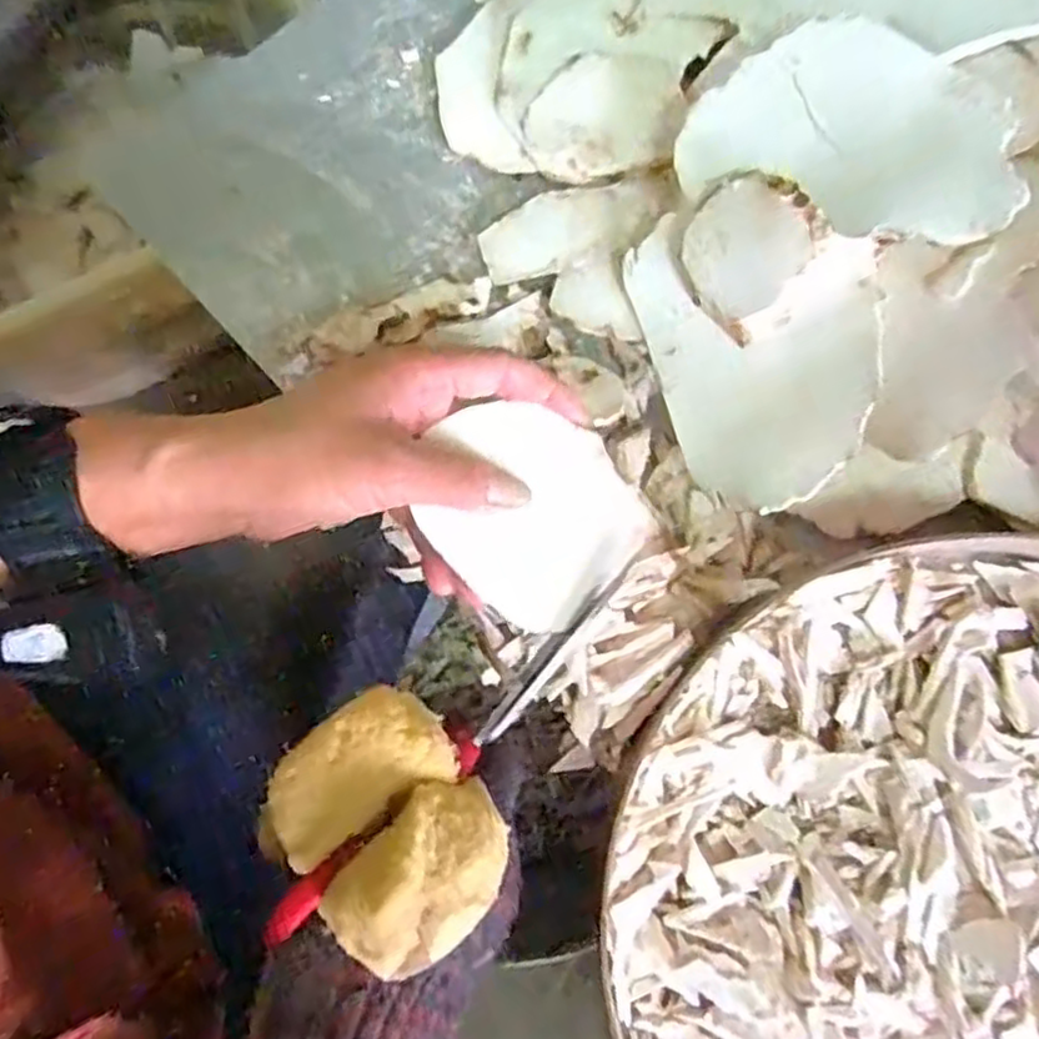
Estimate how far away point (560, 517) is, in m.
0.32
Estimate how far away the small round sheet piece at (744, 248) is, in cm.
34.4
